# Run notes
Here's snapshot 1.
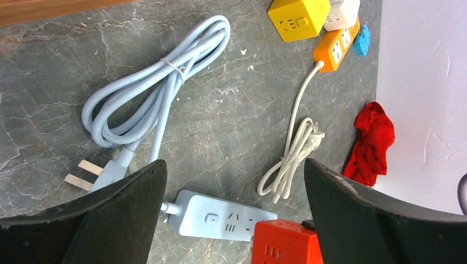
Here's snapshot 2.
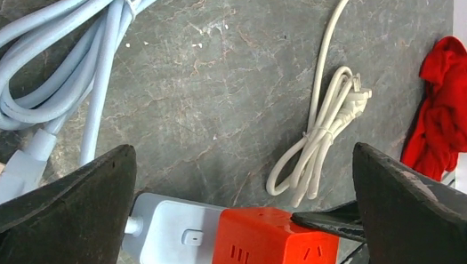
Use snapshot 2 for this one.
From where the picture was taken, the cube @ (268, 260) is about 228 mm away.
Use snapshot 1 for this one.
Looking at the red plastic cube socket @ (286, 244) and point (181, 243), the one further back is point (181, 243).
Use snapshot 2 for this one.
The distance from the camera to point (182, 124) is 289 mm.
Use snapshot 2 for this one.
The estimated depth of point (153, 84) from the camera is 266 mm.
